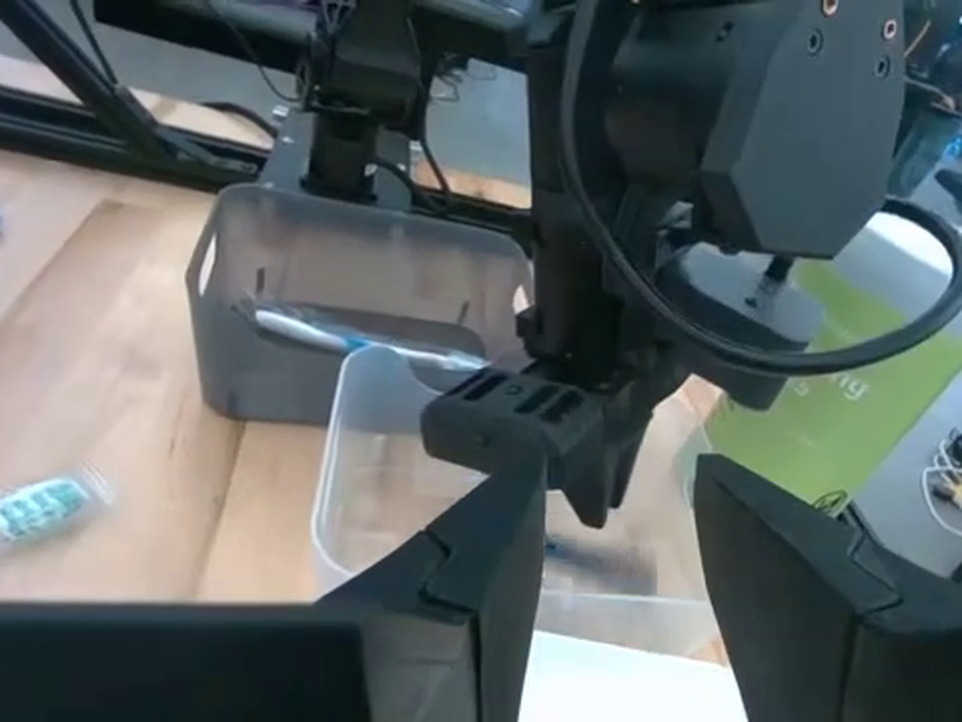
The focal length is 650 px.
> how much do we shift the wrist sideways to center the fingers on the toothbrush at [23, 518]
9.8 inches left, more or less.
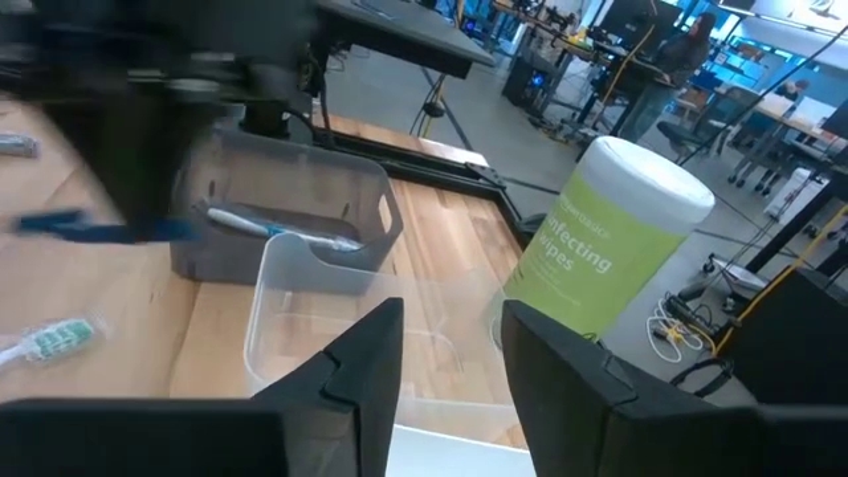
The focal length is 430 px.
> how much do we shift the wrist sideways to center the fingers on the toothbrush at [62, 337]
9.8 inches left, more or less.
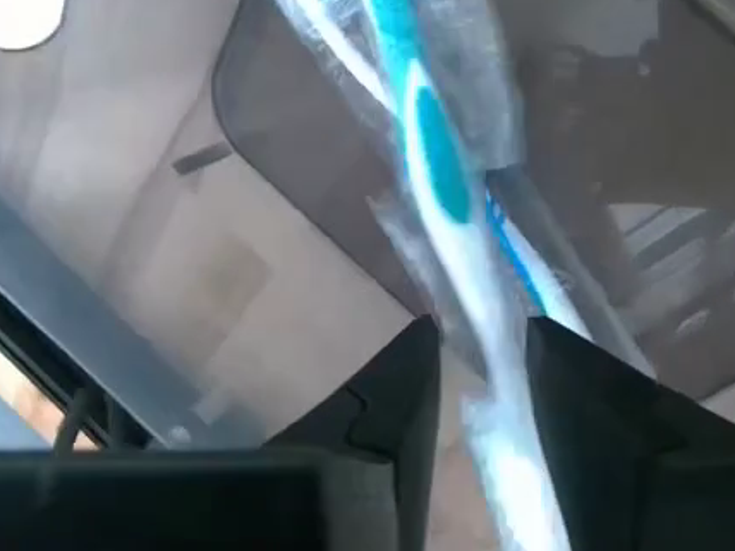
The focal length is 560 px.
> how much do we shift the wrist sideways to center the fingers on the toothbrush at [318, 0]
1.5 inches left, more or less.
